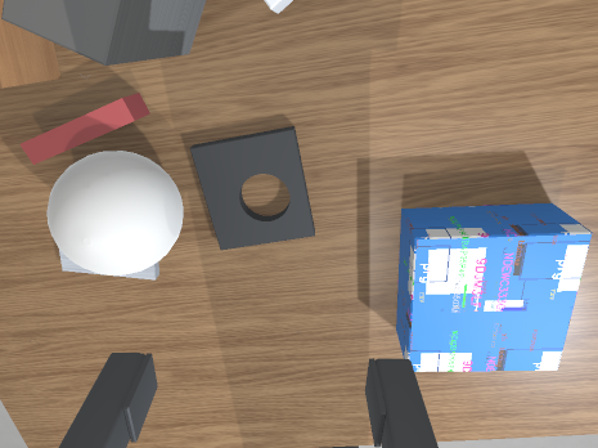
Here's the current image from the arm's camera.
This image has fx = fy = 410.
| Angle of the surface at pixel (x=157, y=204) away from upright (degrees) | 24 |
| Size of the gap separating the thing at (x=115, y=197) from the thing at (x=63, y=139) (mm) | 8 |
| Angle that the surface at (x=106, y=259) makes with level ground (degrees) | 22 |
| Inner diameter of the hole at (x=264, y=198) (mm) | 30 |
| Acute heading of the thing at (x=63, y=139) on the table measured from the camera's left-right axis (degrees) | 22 |
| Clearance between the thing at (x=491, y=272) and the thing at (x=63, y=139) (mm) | 156 |
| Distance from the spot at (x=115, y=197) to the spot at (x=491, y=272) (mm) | 193 |
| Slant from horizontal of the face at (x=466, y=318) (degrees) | 0 |
